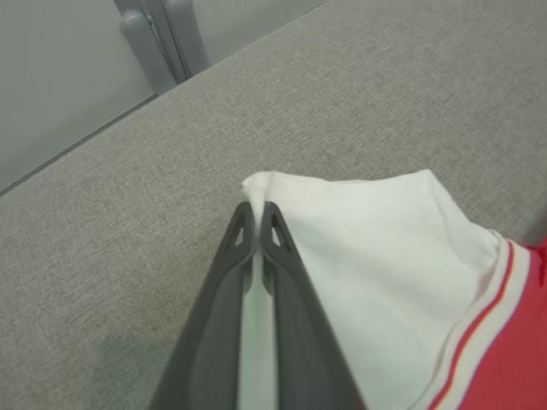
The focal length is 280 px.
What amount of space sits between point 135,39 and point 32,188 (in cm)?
32.9

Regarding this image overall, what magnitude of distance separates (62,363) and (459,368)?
0.178 meters

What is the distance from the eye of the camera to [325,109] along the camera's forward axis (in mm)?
179

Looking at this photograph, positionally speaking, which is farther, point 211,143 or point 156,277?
point 211,143

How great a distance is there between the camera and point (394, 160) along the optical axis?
16.6 centimetres

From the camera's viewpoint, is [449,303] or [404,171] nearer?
[449,303]

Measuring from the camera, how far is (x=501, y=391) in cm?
12.0

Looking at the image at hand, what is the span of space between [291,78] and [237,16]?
14.68 inches

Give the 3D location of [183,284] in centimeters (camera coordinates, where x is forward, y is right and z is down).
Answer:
(13.7, -4.5, 4.0)

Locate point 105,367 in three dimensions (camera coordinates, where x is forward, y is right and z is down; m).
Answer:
(0.123, -0.078, 0.076)

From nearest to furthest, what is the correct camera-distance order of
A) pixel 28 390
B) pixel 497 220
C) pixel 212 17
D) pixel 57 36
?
pixel 28 390 → pixel 497 220 → pixel 57 36 → pixel 212 17

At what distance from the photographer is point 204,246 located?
0.144m

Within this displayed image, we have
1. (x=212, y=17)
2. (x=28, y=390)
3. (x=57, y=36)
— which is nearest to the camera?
(x=28, y=390)

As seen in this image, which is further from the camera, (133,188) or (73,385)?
(133,188)

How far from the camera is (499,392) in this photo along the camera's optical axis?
0.119 meters

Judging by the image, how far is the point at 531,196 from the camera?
163 millimetres

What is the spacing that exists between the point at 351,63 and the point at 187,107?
11.8 centimetres

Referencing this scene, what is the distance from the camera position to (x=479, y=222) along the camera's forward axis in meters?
0.155

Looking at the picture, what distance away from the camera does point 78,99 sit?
1.325 feet

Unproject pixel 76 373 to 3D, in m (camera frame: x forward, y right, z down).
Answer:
(0.122, -0.092, 0.080)

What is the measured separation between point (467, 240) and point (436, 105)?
9.0 cm

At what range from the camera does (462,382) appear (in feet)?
0.396

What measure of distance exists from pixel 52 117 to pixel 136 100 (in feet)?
0.450
